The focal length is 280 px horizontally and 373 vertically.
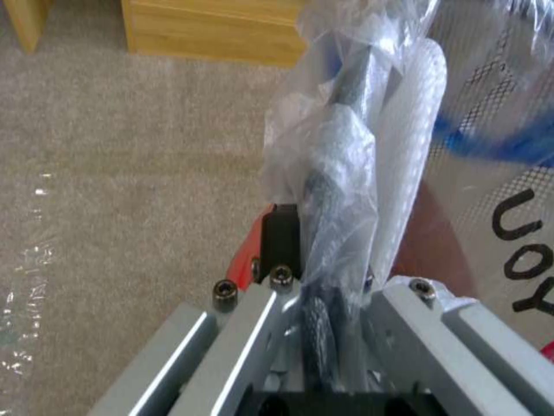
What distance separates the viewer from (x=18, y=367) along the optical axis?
0.345 meters

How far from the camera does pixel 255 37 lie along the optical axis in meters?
0.663

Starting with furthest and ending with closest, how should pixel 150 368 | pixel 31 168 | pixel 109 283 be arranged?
1. pixel 31 168
2. pixel 109 283
3. pixel 150 368

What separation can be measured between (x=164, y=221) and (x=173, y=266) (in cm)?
6.5

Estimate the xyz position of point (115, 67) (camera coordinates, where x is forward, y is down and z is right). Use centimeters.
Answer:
(59.9, -22.3, -34.4)

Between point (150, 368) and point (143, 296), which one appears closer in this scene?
point (150, 368)

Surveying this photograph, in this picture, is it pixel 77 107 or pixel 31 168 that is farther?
pixel 77 107

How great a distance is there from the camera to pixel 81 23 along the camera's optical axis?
0.632 metres

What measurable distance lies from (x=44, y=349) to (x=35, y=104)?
0.350 meters

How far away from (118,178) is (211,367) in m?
0.499

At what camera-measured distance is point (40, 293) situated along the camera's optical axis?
1.264ft

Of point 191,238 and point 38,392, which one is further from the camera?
point 191,238

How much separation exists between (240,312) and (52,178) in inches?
20.64

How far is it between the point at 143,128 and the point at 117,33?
236 millimetres

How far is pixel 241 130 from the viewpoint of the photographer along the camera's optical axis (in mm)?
604

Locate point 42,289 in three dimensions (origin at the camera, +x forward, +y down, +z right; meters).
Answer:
(0.388, 0.086, -0.324)

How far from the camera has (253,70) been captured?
69.5 centimetres

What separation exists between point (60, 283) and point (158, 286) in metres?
0.132

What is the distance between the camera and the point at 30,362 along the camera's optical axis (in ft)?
1.149

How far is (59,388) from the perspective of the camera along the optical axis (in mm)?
346

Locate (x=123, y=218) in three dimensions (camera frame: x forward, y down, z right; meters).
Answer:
(0.460, 0.014, -0.249)

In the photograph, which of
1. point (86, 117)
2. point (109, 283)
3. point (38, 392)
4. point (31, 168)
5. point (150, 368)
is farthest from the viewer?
point (86, 117)

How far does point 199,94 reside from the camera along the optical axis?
62.1cm
